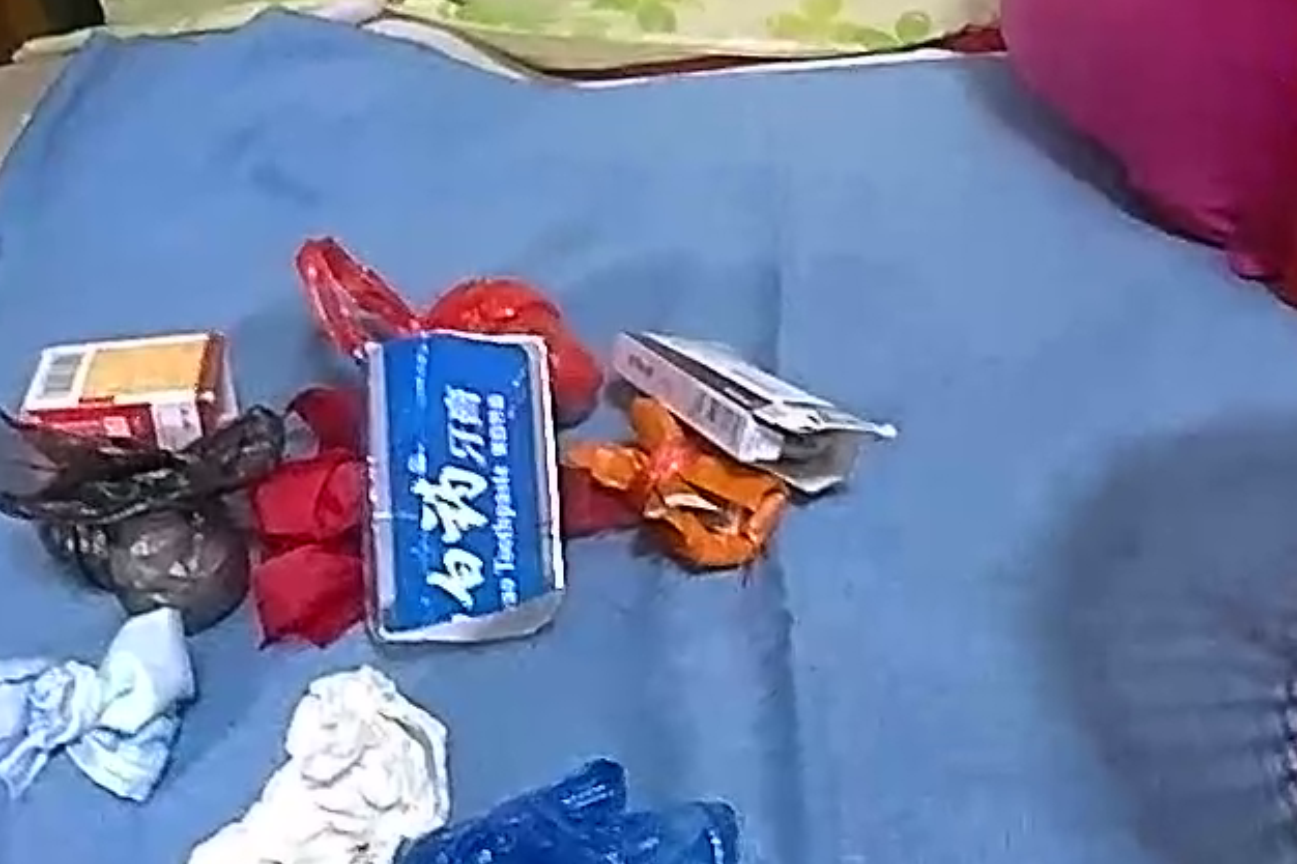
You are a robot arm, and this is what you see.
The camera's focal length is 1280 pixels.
For a loop over y counting up from 0 in top-left-origin pixel coordinates, which is reached first, the orange wrapper or the pale blue wad @ column 81, row 715?
Answer:
The orange wrapper
Suppose a coordinate system puts the white paper wad @ column 330, row 798 at a higher x than the orange wrapper. Toward which image side, right or left, does x increase?
Answer:
Left
Pushing the orange wrapper away from the white paper wad @ column 330, row 798: right or left, camera view?
Answer:
Right
